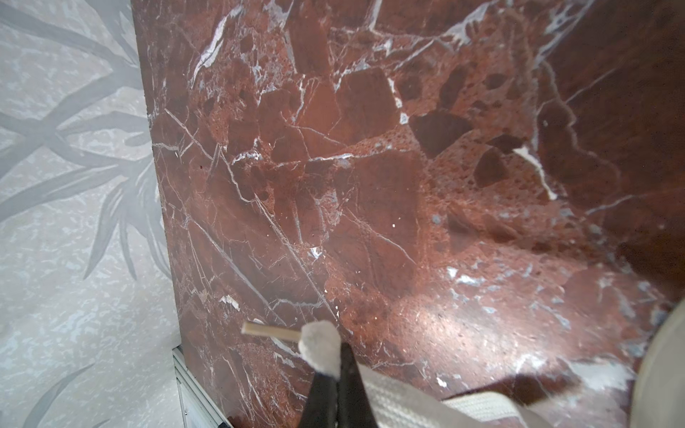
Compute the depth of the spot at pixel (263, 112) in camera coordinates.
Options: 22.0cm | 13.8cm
22.0cm
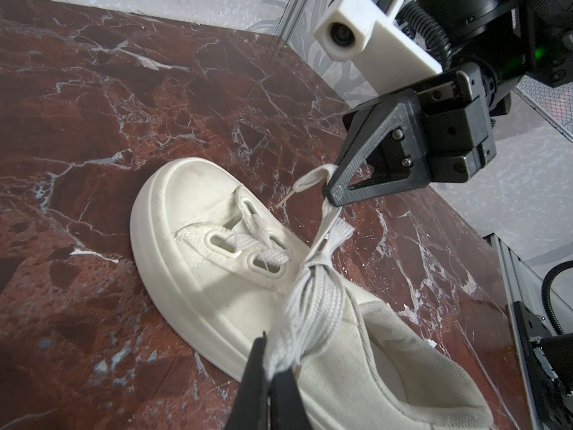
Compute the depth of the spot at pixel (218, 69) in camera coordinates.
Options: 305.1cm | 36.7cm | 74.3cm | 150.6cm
36.7cm
